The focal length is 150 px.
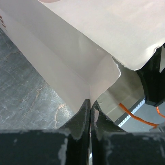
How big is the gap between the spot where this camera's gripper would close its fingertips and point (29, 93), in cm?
21.0

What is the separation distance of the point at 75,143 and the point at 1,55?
0.296 m

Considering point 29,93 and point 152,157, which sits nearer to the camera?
point 152,157

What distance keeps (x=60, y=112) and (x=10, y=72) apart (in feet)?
0.468

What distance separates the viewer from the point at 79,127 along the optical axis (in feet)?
0.263

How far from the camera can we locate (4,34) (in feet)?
0.947

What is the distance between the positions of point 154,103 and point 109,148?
0.199 m

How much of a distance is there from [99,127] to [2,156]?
0.054m

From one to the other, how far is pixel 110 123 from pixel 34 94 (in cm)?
27.0

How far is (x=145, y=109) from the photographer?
0.542 metres

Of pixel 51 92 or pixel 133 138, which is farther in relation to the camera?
pixel 51 92

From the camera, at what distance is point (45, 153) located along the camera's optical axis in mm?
31

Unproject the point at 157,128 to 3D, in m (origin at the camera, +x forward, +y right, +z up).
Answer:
(0.135, 0.071, -0.043)

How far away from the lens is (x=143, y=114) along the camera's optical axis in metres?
0.537

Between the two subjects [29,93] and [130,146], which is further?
[29,93]

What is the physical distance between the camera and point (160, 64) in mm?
210

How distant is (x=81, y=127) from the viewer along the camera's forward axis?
3.13 inches

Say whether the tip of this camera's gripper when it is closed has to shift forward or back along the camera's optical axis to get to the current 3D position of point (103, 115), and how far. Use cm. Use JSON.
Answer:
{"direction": "back", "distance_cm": 5.2}

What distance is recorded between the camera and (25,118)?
0.322m

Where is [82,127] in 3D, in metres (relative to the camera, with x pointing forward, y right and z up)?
(0.079, 0.000, -0.024)

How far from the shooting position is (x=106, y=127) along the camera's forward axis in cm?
7.8

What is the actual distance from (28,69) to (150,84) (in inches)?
9.40

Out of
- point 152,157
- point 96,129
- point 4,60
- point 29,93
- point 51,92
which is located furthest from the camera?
point 51,92

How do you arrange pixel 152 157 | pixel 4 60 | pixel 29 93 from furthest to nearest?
pixel 29 93 → pixel 4 60 → pixel 152 157

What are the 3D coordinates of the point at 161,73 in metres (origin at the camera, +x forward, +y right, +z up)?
(0.204, 0.113, 0.013)

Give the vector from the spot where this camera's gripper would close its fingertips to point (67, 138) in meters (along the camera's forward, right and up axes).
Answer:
(-0.115, -0.012, 0.006)
